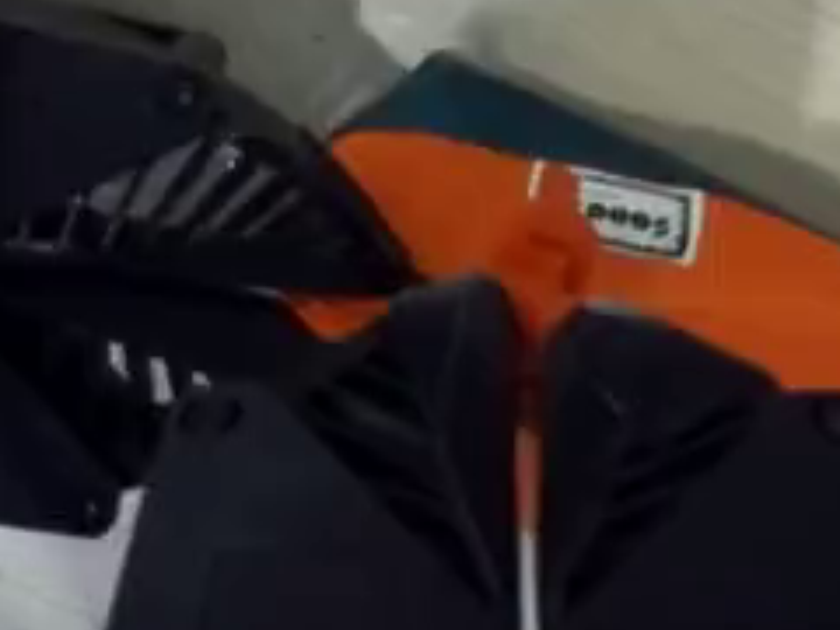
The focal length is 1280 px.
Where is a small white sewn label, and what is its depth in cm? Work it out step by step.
Pixel: (645, 215)
Endpoints: (579, 205), (702, 230)
Size in pixels = sqrt((702 - 579)^2 + (230 - 205)^2) = 126 px
True size ≈ 2.6 cm
Depth = focal length * true size / size in pixels = 1280 * 2.6 / 126 = 26.4 cm
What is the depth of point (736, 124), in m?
0.306
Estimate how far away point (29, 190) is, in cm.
20.2
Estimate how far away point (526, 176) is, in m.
0.266
